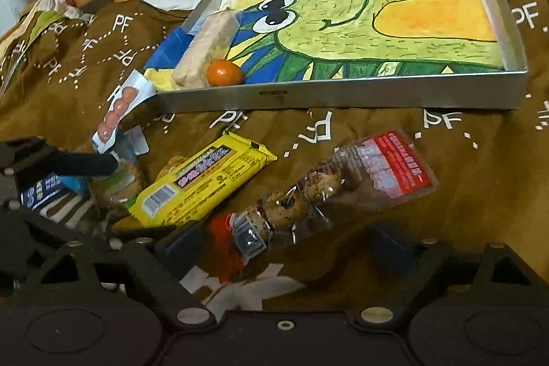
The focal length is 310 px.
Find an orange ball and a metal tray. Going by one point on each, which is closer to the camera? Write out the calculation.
Orange ball: at (224, 73), depth ≈ 27.2 cm
Metal tray: at (366, 102), depth ≈ 21.9 cm
Depths: 21.9 < 27.2
Answer: metal tray
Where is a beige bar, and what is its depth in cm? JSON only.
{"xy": [203, 50], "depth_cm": 30.4}
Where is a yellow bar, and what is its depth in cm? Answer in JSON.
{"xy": [203, 184], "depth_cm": 21.6}
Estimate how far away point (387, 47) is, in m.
0.252
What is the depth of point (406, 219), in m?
0.156
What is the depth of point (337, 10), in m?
0.312
